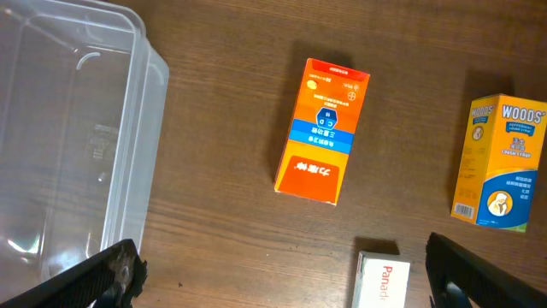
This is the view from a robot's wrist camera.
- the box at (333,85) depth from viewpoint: 29.2 cm
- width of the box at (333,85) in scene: 6.6 cm
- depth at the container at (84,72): 32.4 cm
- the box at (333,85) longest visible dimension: 14.2 cm
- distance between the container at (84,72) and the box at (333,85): 28.9 cm
